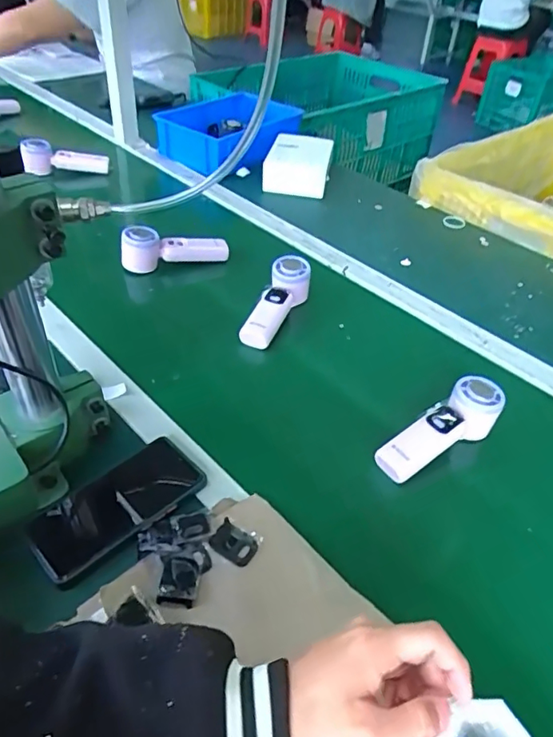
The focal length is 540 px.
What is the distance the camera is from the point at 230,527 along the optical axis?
19.36 inches

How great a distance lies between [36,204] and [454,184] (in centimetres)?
83.4

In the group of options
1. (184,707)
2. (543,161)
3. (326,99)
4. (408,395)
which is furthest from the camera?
(326,99)

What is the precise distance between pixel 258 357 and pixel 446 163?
0.705m

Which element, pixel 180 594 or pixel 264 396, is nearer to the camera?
pixel 180 594

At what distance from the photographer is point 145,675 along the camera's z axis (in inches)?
12.76

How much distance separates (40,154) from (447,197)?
2.576ft

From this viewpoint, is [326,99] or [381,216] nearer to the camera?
[381,216]

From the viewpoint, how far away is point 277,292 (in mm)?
750

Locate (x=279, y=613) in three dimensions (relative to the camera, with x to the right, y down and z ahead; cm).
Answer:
(0.2, 21.5, 47.0)

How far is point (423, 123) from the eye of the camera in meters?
1.554

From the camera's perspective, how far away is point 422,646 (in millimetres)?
325

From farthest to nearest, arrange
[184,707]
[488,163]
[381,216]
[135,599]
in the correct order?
1. [488,163]
2. [381,216]
3. [135,599]
4. [184,707]

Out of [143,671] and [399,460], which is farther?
[399,460]

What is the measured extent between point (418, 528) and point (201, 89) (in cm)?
123.4

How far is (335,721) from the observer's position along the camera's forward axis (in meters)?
0.303

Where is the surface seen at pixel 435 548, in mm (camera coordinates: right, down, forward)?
(202, 228, 679)

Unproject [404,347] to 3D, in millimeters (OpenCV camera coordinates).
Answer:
(175, -29, 733)

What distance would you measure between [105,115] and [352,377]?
1012 mm

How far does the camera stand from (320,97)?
69.48 inches

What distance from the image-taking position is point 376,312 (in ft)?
2.512

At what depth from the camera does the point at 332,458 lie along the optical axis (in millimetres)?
674

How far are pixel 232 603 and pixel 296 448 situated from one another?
251 millimetres
